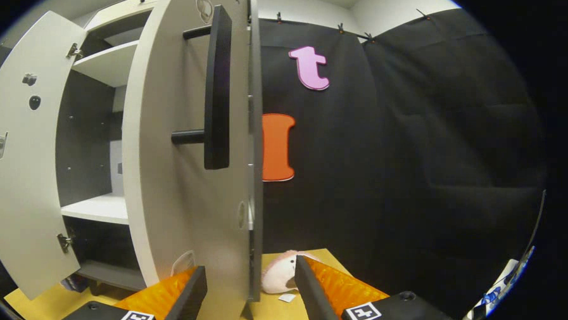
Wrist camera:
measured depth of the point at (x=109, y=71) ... 394 mm.
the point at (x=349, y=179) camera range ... 942 mm.
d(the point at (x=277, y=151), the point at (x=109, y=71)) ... 749 mm.
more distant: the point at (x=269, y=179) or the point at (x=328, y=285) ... The point at (x=269, y=179).
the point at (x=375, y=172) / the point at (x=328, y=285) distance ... 974 mm.
